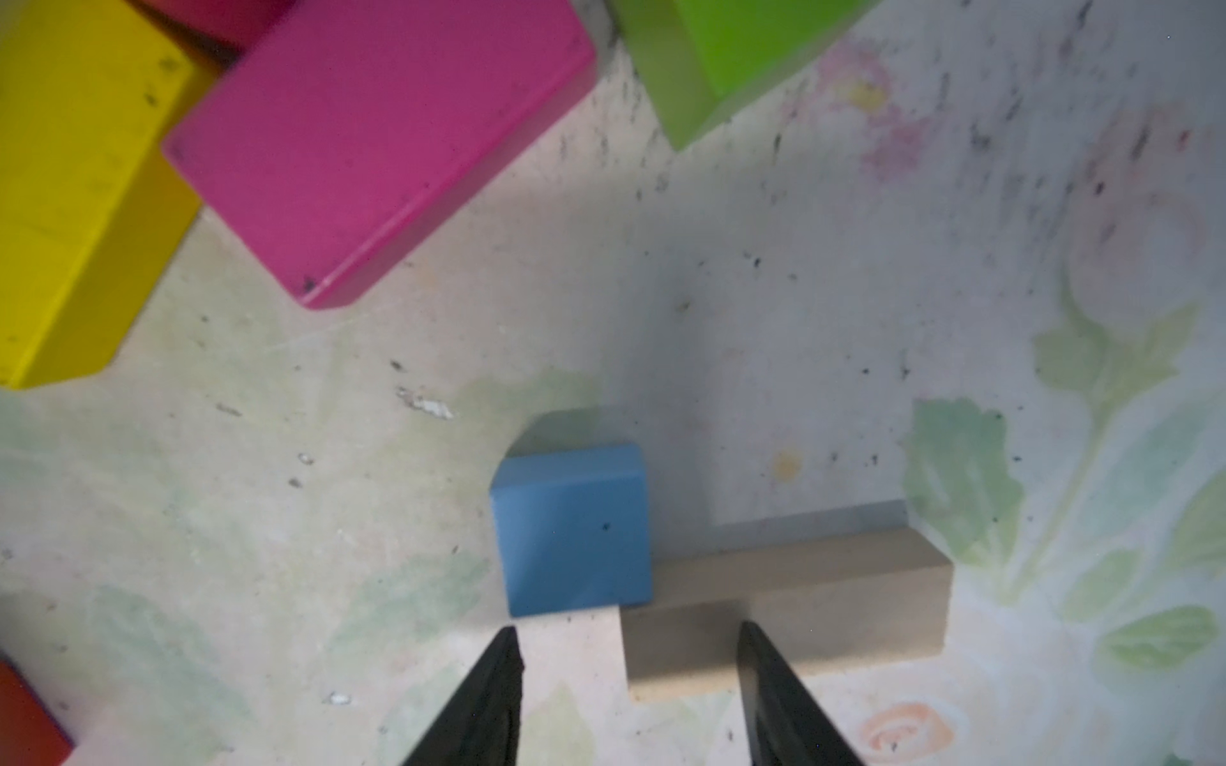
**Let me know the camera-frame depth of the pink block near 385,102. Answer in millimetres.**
It's 62 millimetres away.

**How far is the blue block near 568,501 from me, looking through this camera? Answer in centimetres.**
Maybe 8.3 centimetres.

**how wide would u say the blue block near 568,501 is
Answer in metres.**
It measures about 0.029 metres.

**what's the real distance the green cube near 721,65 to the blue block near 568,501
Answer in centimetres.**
6.8 centimetres or so.

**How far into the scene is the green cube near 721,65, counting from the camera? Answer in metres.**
Close to 0.053 metres.

